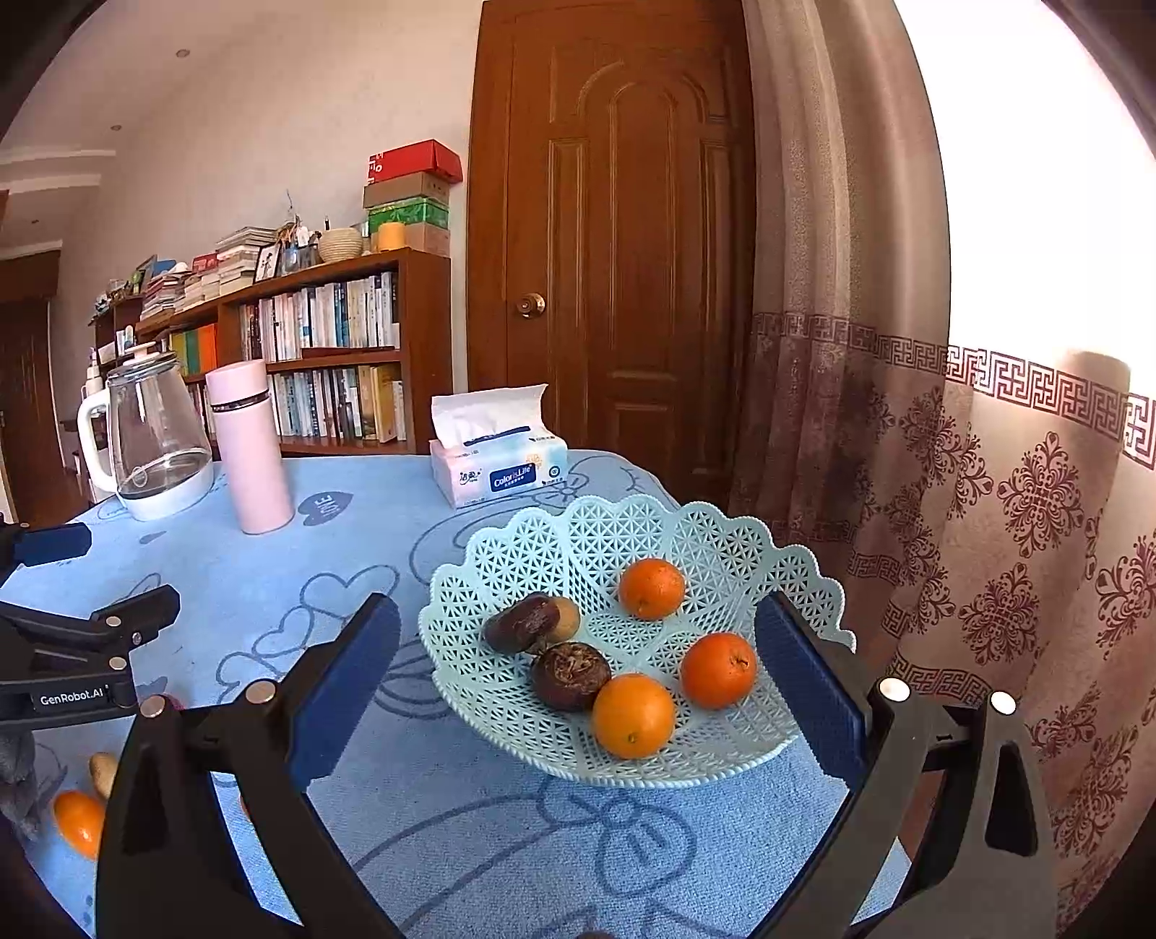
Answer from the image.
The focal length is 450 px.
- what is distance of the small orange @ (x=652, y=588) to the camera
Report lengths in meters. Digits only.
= 0.253
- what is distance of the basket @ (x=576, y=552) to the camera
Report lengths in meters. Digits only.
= 0.300
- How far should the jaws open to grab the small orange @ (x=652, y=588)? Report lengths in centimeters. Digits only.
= 4.0
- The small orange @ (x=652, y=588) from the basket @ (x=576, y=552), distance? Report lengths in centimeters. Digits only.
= 6.6
